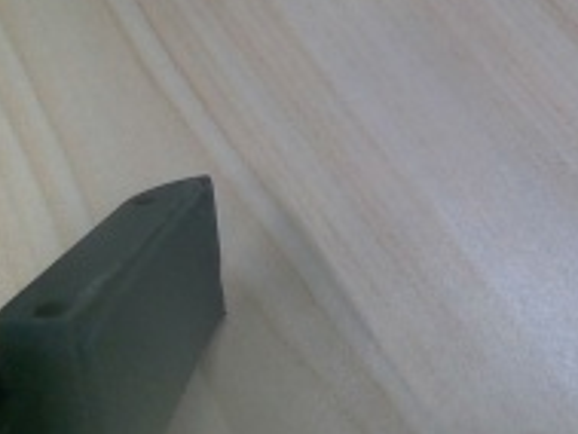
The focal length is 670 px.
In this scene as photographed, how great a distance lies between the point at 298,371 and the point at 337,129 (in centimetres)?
4.1

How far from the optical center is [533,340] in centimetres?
9.5

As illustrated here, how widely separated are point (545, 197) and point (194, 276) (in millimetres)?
56

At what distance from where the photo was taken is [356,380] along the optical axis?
0.099m

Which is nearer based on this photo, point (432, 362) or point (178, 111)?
point (432, 362)

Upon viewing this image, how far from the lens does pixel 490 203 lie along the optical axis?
10.5 centimetres

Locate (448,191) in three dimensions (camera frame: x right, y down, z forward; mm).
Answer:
(26, -4, 108)

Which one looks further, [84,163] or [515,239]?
[84,163]

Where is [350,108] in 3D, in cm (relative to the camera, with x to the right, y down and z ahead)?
(1.1, -1.9, 11.7)

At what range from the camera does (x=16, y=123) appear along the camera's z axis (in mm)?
129

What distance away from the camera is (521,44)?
0.381 feet

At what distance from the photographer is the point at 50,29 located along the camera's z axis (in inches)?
5.40

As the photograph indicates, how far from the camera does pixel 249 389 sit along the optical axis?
4.00 inches

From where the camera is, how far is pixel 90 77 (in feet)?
0.429

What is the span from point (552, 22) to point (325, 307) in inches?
2.66

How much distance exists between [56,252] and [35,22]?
0.162 feet

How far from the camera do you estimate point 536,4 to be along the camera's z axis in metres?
0.119

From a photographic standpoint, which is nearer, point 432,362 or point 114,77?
point 432,362

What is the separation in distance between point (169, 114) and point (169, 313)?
5.2 centimetres

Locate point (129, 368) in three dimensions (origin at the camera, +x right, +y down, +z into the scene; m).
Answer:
(-0.016, 0.015, 0.074)
